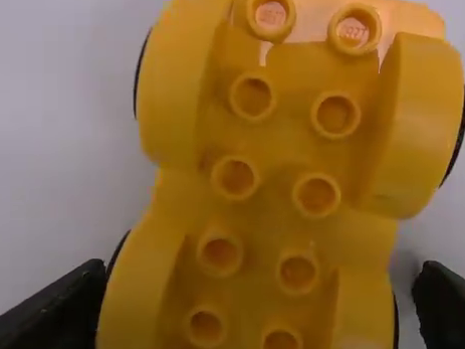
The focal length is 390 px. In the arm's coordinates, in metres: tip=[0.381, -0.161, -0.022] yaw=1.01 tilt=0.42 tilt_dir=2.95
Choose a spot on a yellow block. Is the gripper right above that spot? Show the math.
Yellow block: at (301, 103)
Spot straight below the gripper: (261, 284)
Error right in the image ≈ 0.011 m
Error up in the image ≈ 0.042 m
Image right, in the arm's axes = (cos(yaw), sin(yaw)) = (cos(1.01), sin(1.01)) = (0.532, 0.847)
Image up, in the arm's axes = (-sin(yaw), cos(yaw)) = (-0.847, 0.532)
Move = error right × image right + error up × image up = 0.011 × (0.532, 0.847) + 0.042 × (-0.847, 0.532) = (-0.030, 0.032) m
New position = tip + move = (0.381, -0.161) + (-0.030, 0.032) = (0.351, -0.129) m
Length of the move = √((-0.030)² + 0.032²) = 0.044 m
Lined up (within 0.02 m)? 0.044 ≥ 0.02, so no
